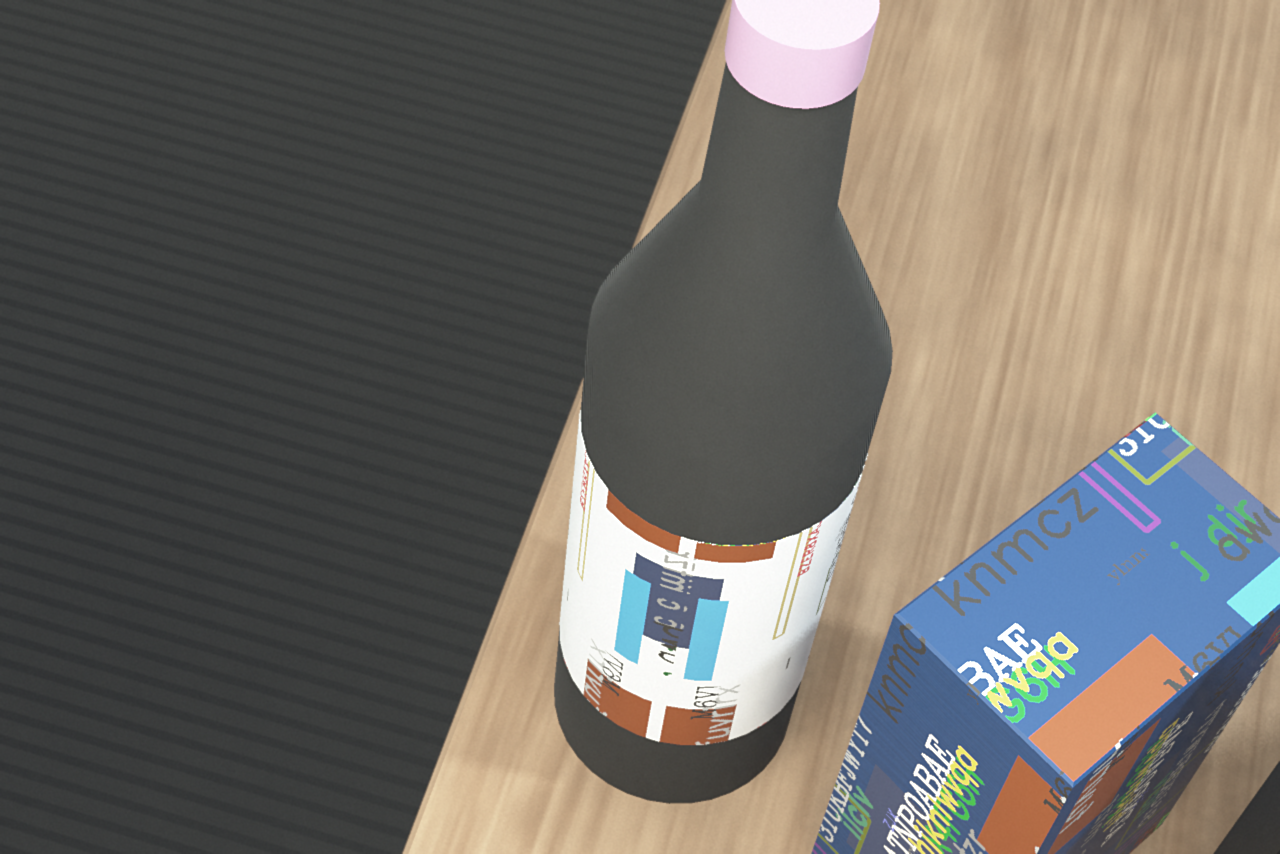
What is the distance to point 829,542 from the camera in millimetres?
565

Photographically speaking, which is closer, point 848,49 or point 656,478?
point 848,49

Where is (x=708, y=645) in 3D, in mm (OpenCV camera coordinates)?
(19, 59, 583)

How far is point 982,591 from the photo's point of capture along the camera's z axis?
0.531 m

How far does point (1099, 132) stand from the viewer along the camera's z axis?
2.769ft

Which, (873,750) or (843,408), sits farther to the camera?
(873,750)

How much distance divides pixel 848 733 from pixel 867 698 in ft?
0.412

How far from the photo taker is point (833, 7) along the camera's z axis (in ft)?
1.441

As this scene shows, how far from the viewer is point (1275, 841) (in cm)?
57.0

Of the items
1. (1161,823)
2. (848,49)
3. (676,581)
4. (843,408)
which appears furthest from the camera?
(1161,823)

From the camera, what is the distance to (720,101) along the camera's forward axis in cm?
46.3

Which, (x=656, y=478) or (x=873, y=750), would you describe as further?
(x=873, y=750)

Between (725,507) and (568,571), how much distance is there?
3.80 inches

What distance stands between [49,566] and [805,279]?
115.1cm

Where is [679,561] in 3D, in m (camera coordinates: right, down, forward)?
(0.010, 0.034, 0.551)

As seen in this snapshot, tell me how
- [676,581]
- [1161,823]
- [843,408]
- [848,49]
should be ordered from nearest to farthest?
[848,49] → [843,408] → [676,581] → [1161,823]

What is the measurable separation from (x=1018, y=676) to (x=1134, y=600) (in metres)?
0.039

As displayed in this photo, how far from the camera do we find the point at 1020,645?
523 millimetres

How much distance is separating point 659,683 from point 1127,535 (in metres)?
0.139

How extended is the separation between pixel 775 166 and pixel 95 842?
1085 millimetres

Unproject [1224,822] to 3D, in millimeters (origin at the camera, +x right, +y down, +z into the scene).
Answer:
(183, 124, 675)

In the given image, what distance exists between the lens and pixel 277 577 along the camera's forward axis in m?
1.545

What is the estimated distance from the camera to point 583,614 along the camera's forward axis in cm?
60.7
